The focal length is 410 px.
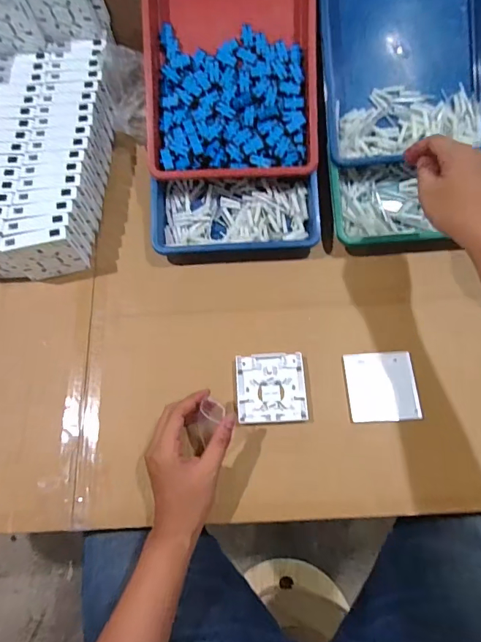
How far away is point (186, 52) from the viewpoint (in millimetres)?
588

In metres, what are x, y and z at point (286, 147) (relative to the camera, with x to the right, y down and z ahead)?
(0.064, -0.245, 0.574)

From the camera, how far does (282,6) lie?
591mm

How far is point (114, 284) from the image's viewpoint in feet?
1.947

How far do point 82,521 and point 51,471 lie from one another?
7.2 cm

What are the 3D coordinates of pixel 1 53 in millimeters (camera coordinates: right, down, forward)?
(-378, -423, 643)

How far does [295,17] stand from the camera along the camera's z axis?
58.7 centimetres

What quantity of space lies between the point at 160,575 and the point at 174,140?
542 millimetres

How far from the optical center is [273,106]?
57.8cm

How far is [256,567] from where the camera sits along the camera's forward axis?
1.085 meters

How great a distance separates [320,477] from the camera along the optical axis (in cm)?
49.4

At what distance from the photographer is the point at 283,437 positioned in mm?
506

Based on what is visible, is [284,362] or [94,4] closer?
[284,362]

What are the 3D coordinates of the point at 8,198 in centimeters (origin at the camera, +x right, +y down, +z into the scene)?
(-31.3, -16.5, 54.8)

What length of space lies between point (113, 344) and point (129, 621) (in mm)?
316

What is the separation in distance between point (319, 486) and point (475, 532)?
7.35 inches

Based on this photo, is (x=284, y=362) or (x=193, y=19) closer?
(x=284, y=362)

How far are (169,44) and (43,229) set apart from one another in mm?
327

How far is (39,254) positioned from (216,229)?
244 mm

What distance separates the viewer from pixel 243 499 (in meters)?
0.481
